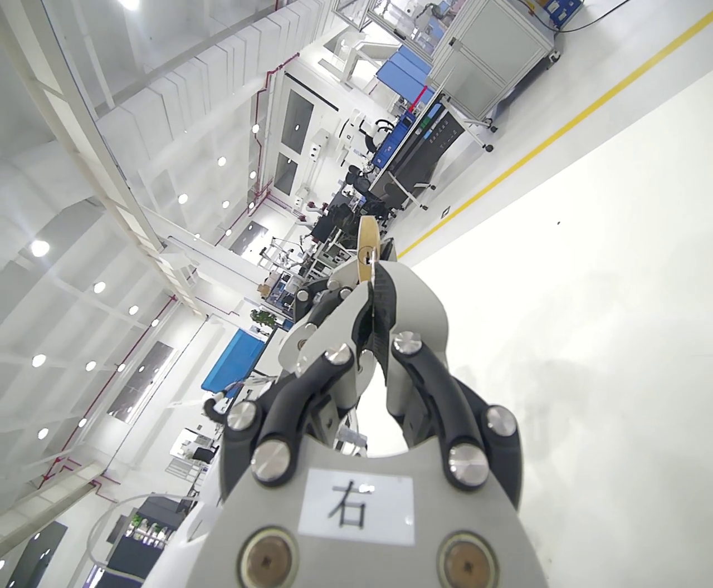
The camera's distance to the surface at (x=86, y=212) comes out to 10.7ft.
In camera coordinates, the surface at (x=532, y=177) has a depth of 5.4ft.
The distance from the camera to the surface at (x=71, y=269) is 11.0ft.
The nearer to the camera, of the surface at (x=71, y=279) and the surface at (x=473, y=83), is the surface at (x=473, y=83).
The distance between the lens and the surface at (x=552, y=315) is 0.9ft.
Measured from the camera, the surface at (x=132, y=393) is 16.6ft away.
